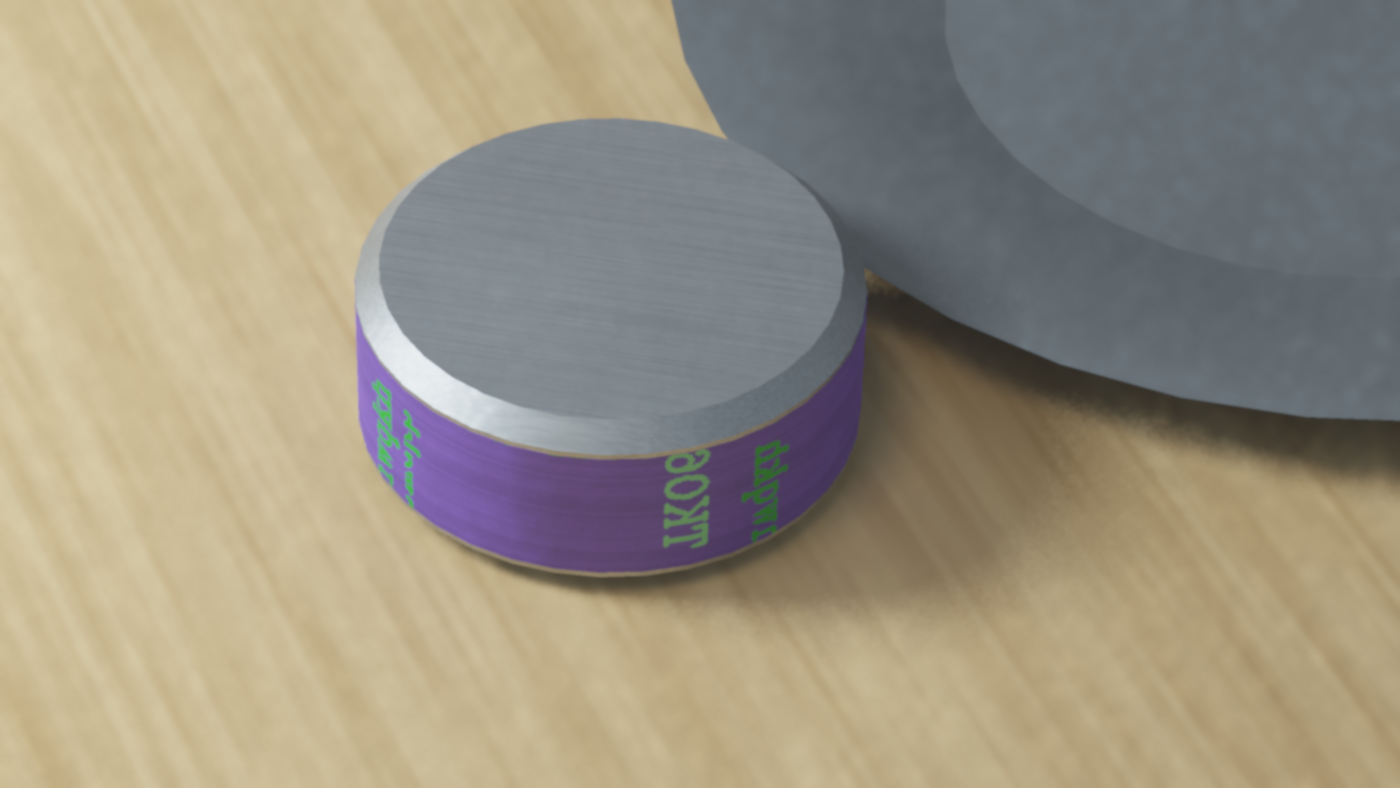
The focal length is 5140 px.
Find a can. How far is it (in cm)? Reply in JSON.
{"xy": [609, 347], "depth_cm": 83.4}
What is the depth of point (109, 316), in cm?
89.0
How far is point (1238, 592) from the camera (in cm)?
84.5
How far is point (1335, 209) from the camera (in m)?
0.913
